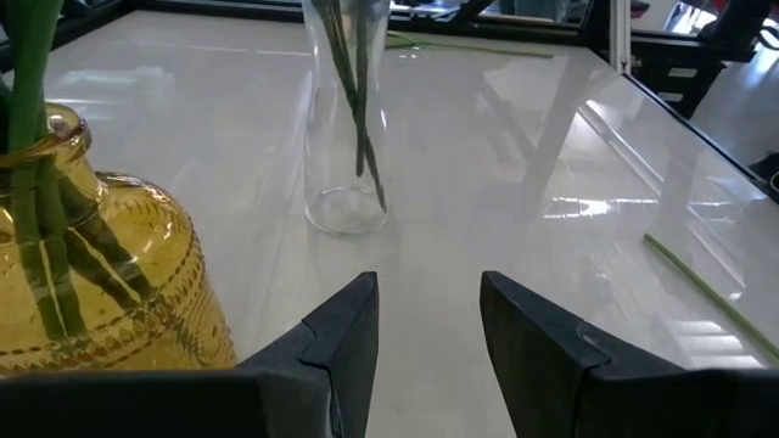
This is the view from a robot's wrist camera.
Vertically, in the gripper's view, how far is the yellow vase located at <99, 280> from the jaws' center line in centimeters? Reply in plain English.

Move 0.6 centimetres up.

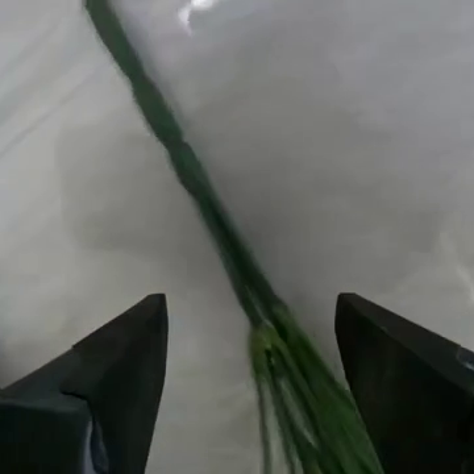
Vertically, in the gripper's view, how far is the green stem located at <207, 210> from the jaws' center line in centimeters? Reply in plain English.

Move 2.3 centimetres up.

